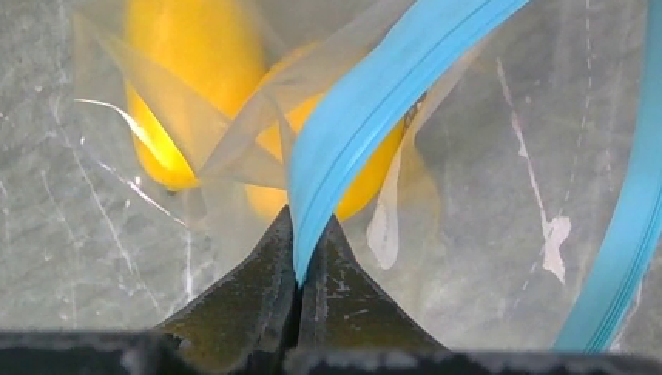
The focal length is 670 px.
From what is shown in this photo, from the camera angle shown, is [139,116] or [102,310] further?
[102,310]

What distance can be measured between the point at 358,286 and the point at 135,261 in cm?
28.3

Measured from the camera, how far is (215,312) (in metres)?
0.089

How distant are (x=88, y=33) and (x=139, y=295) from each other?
141 mm

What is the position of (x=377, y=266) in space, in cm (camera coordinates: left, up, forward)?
(-2.3, -3.9, 34.0)

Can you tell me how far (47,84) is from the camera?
347mm

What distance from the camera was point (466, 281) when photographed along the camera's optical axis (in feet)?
1.105

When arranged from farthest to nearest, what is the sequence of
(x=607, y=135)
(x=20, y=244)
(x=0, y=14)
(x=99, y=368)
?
(x=20, y=244) → (x=0, y=14) → (x=607, y=135) → (x=99, y=368)

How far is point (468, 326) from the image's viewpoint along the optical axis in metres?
0.341

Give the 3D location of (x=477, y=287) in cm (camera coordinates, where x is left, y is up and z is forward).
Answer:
(-7.3, -5.0, 33.7)

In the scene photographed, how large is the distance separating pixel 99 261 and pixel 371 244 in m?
0.147

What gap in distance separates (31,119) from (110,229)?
71 millimetres

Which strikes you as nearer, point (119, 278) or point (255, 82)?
point (255, 82)

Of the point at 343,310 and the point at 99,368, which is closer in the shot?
the point at 99,368

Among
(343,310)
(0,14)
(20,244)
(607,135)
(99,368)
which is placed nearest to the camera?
(99,368)

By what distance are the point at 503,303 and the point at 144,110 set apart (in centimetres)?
19.7

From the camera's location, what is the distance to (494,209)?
328mm

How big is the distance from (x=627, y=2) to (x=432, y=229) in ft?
0.464

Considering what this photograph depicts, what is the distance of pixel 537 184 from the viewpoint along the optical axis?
323 millimetres

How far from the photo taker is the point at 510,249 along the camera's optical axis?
0.331 metres

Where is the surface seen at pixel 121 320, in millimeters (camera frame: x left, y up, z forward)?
(113, -71, 366)

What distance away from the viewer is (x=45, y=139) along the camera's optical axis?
0.352 metres

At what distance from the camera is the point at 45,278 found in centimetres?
36.8
